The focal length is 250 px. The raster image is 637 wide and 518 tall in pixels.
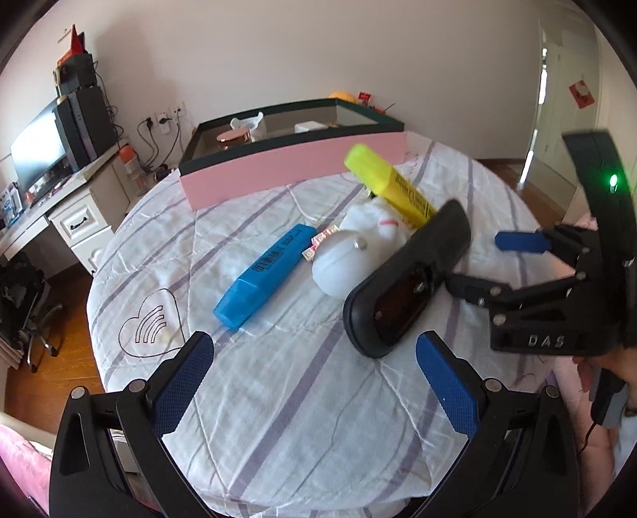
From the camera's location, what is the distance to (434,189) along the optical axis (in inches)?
9.77

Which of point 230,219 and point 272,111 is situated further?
point 272,111

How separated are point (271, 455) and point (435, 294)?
0.465ft

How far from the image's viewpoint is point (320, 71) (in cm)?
107.8

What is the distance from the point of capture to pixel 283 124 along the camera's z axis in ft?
1.412

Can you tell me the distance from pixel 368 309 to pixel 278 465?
94 millimetres

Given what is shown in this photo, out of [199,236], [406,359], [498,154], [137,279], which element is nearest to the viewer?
[406,359]

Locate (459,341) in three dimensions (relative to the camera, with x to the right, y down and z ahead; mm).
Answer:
(91, 49, 127)

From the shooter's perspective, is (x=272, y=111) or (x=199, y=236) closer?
(x=199, y=236)

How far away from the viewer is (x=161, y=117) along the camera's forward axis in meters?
0.959

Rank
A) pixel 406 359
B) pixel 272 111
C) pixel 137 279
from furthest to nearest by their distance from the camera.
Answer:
pixel 272 111, pixel 137 279, pixel 406 359

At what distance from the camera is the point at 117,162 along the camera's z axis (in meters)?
0.821

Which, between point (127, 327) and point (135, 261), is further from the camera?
point (135, 261)

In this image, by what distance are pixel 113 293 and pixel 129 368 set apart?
0.293 feet

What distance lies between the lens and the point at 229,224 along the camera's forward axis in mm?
231

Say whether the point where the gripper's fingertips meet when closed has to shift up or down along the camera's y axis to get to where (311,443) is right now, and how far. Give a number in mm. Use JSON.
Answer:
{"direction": "down", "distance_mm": 56}

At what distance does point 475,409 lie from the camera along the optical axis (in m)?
0.052

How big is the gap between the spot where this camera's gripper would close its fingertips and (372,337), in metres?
0.033

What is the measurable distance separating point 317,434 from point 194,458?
0.072m

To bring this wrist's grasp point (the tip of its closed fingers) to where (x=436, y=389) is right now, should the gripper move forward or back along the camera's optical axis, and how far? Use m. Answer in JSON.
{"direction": "back", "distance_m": 0.051}

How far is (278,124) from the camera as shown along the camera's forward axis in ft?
1.400

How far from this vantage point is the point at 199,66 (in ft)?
2.812

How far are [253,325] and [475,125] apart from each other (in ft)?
7.923

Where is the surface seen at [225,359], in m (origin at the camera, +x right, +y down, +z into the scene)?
(-0.053, 0.059, 0.134)

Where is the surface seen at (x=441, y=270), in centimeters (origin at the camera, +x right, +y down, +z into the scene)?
(8.5, 0.5, 14.7)

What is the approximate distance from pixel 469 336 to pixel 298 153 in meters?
0.242

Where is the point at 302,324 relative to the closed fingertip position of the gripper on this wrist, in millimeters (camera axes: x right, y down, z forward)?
(-6, 4, 19)
